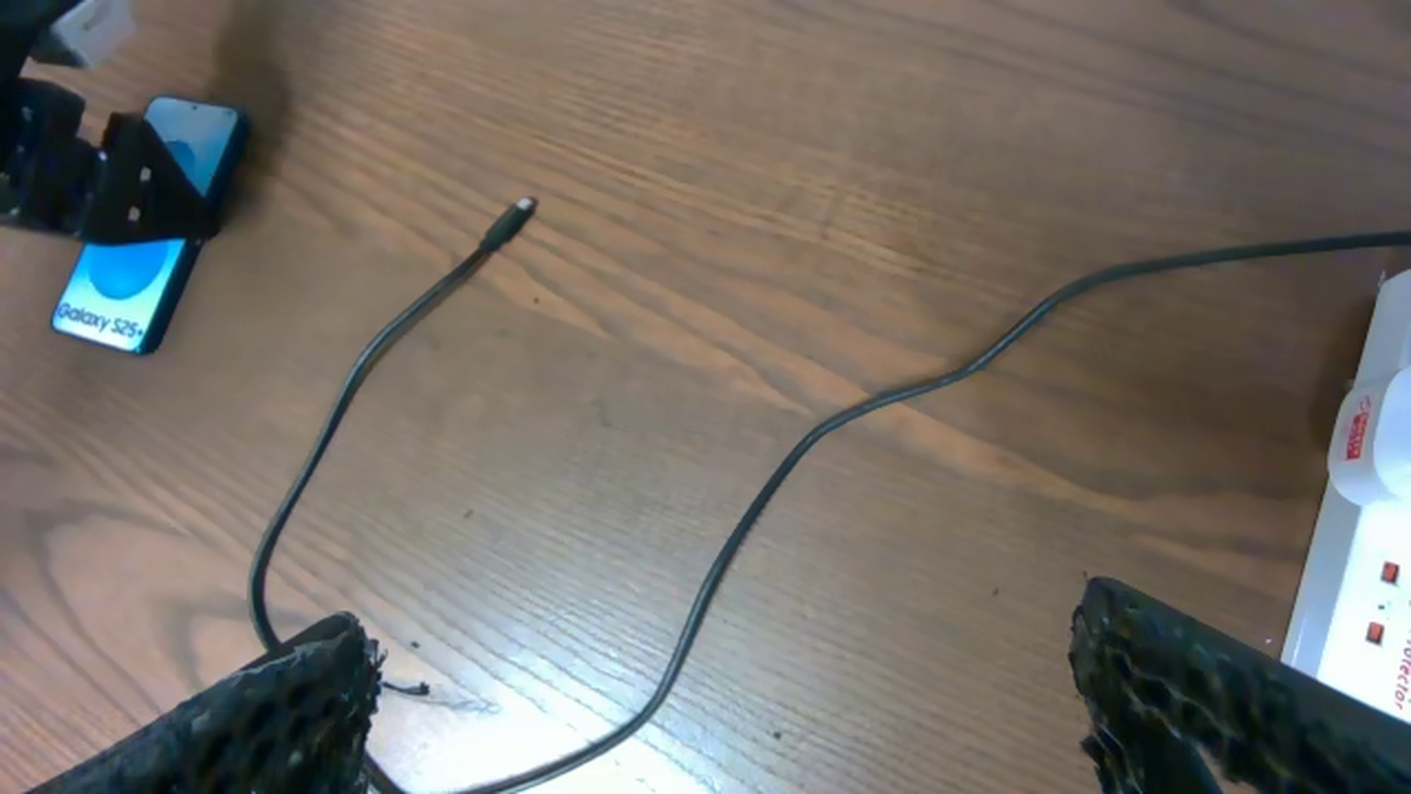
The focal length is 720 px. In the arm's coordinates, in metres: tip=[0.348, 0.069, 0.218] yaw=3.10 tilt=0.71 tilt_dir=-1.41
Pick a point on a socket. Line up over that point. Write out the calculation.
Socket: at (1365, 530)
Going straight down, the gripper lands at: (791, 610)
Offset right in the image ~ 0.208 m
Offset up in the image ~ 0.030 m
Image right, in the arm's axes = (cos(yaw), sin(yaw)) = (cos(3.10), sin(3.10)) = (-0.999, 0.042)
Image up, in the arm's axes = (-sin(yaw), cos(yaw)) = (-0.042, -0.999)
Move = offset right * image right + offset up * image up = 0.208 * (-0.999, 0.042) + 0.030 * (-0.042, -0.999) = (-0.209, -0.021) m
Goal = tip + move = (0.348, 0.069) + (-0.209, -0.021) = (0.139, 0.048) m
Length of the move = sqrt((-0.209)**2 + (-0.021)**2) = 0.210 m
Already lined up (within 0.02 m)? 0.210 >= 0.02, so no
